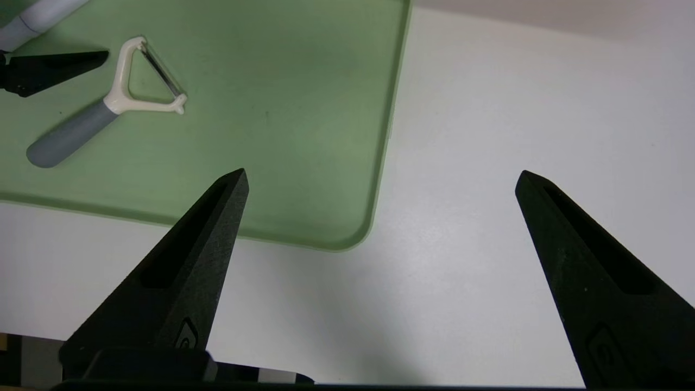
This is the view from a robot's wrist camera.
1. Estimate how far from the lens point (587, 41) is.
approx. 12.3 inches
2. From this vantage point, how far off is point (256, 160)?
approx. 12.7 inches
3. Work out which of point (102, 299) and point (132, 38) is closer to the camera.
point (132, 38)
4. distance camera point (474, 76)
approx. 12.4 inches
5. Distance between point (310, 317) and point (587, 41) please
approx. 14.4 inches
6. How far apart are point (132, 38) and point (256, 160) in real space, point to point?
approx. 5.7 inches
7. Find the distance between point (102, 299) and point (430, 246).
approx. 12.9 inches
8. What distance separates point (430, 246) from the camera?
approx. 13.5 inches
